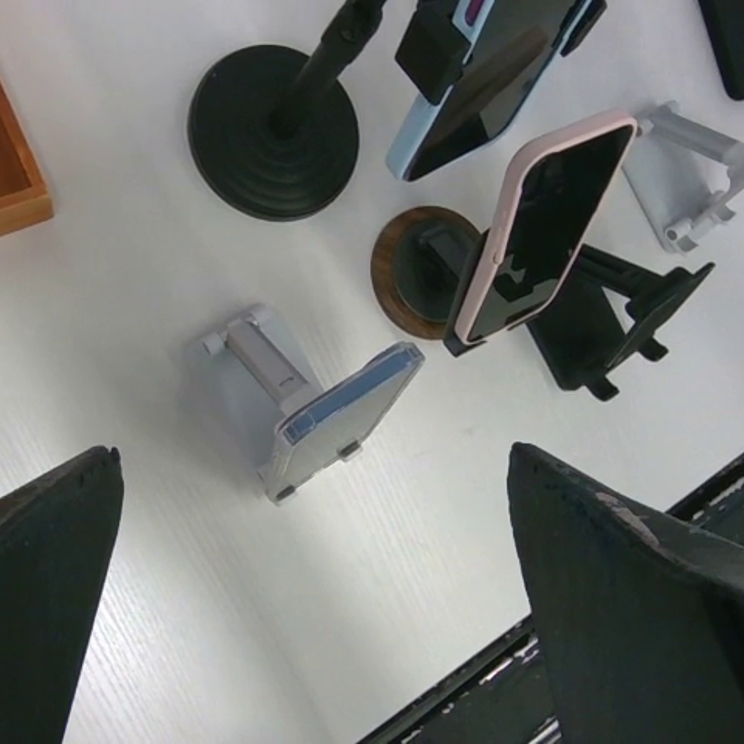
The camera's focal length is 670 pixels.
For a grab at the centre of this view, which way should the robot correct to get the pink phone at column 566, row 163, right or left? right
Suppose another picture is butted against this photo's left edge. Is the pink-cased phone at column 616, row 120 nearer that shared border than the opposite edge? no
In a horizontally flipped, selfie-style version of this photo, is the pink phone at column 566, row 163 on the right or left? left
